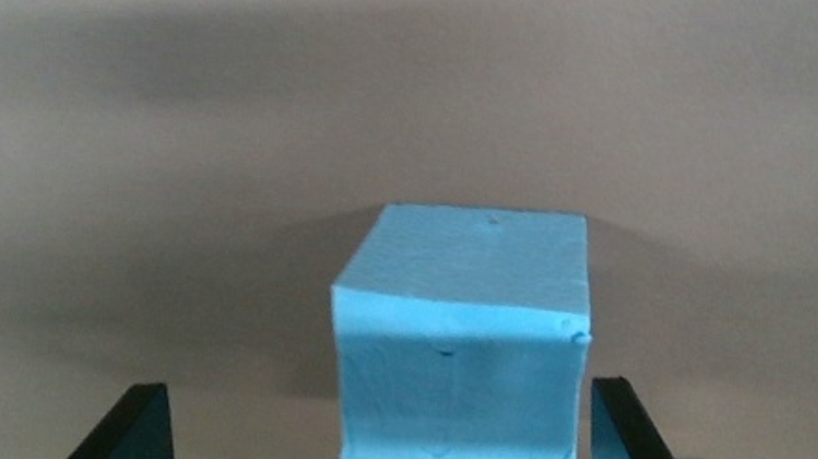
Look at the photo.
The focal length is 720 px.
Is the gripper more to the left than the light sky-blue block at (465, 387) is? Yes.
